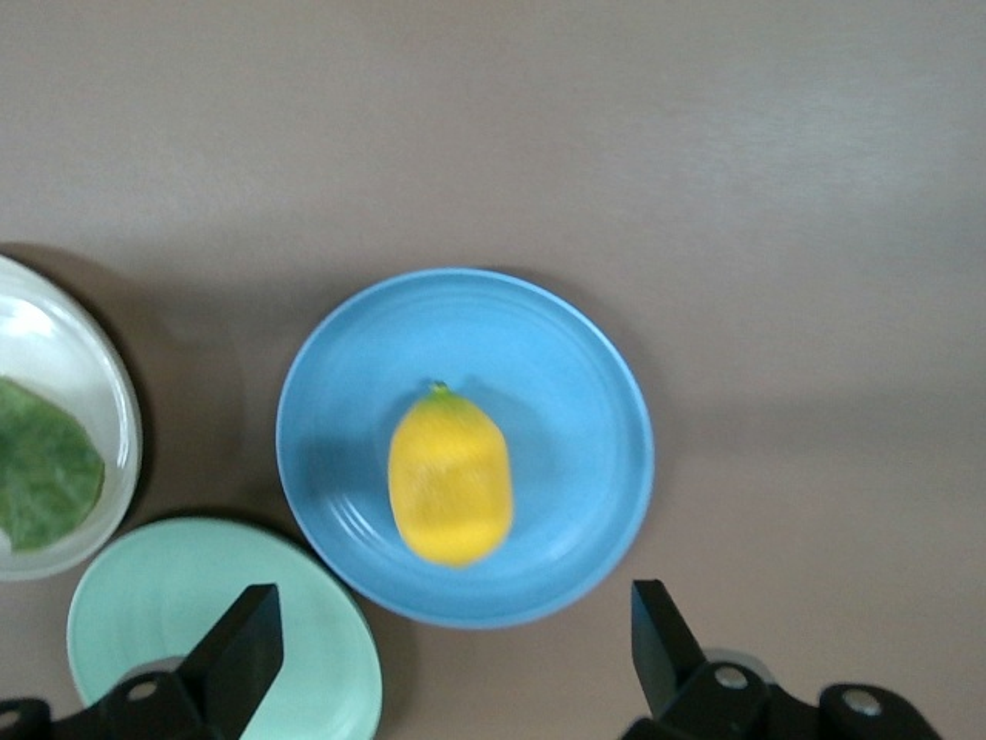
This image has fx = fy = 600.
[INFO] the blue plate @ (576, 403) width estimate: 0.20 m
[INFO] the lemon @ (450, 480) aperture needed: 0.06 m
[INFO] the lemon @ (450, 480) overall length: 0.09 m
[INFO] depth of the blue plate @ (576, 403): 0.31 m
